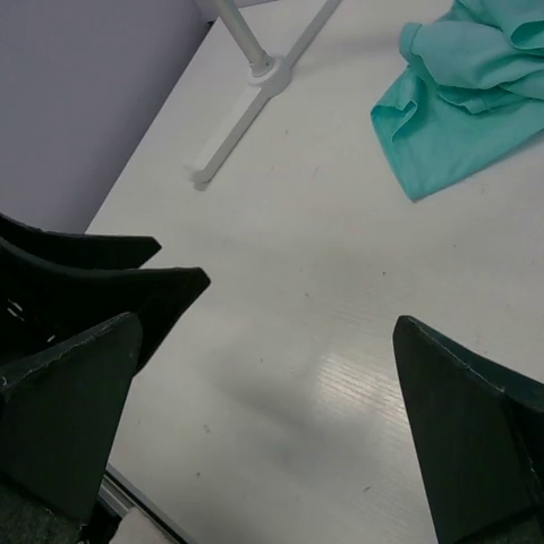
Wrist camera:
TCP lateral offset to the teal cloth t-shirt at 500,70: right: 7.6 in
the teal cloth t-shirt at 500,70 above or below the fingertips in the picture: above
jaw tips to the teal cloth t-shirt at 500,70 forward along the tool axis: 11.8 in
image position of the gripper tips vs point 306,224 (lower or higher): lower
